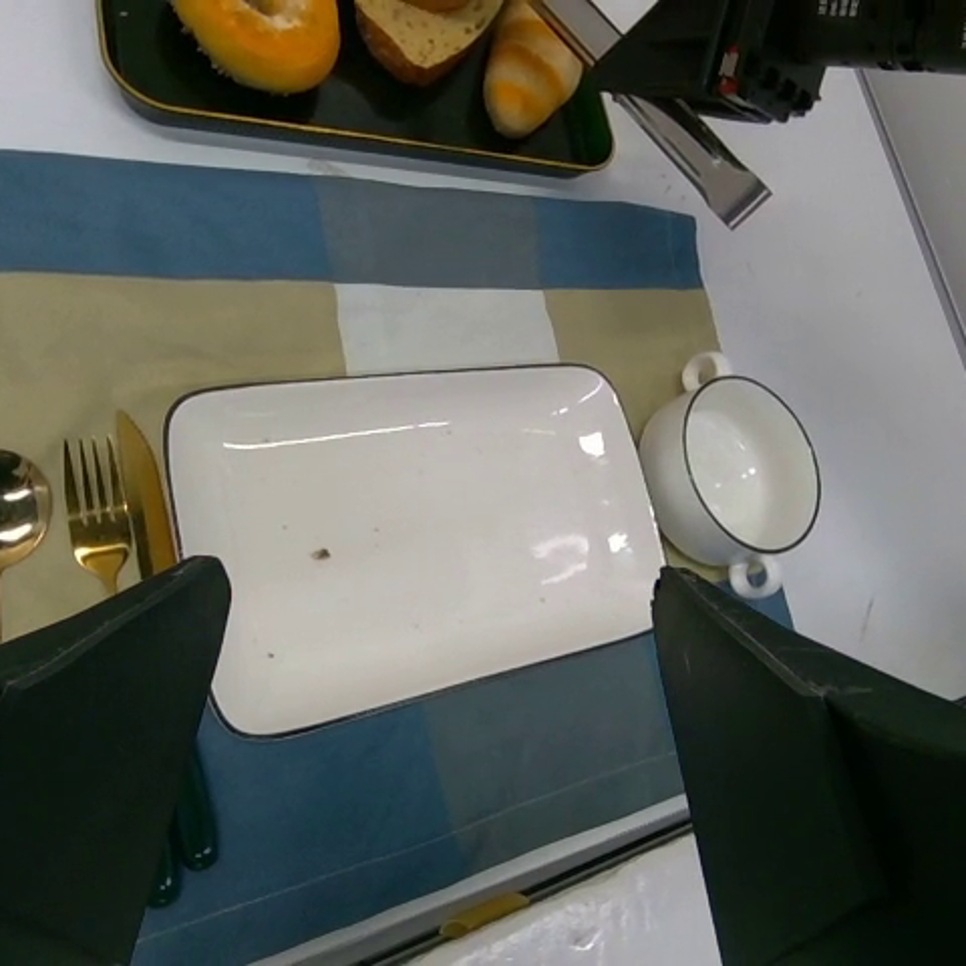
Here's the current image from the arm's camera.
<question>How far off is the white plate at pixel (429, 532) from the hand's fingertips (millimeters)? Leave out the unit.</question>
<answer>246</answer>
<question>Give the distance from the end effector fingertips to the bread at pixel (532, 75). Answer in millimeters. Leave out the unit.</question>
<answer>439</answer>
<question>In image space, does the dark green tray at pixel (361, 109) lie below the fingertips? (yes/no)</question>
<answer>No.</answer>
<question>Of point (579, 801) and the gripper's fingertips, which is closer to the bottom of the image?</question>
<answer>Point (579, 801).</answer>
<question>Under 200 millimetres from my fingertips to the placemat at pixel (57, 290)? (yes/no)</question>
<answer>No.</answer>
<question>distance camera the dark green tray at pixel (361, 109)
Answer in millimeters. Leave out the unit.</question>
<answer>457</answer>
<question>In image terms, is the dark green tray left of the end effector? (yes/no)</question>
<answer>Yes.</answer>
